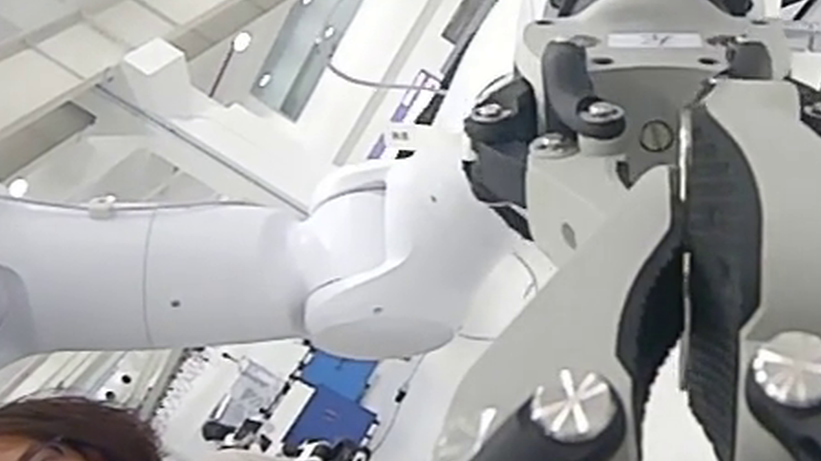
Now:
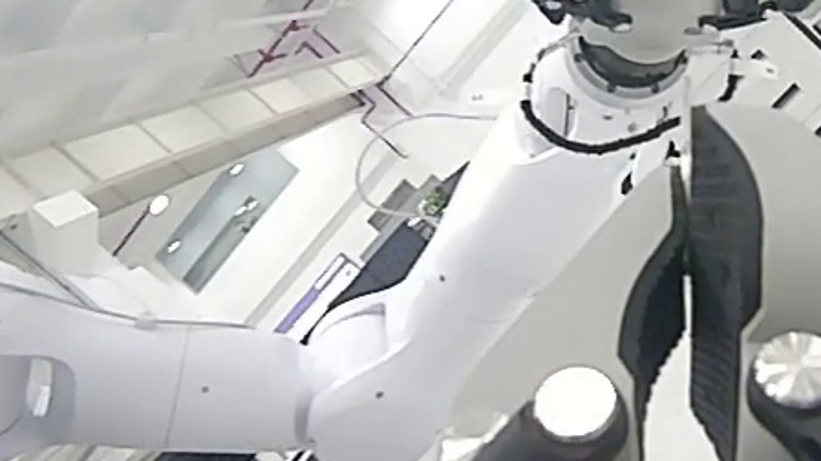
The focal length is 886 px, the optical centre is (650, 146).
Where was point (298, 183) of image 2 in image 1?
[370, 5]
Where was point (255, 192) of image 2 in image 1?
[330, 19]
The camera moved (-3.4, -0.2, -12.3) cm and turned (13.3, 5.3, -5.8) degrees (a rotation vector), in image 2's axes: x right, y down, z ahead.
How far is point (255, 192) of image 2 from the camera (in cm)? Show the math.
Match in image 1: (330, 19)
Lens distortion: too large to triangulate
Depth by eye ≈ 582.8 cm
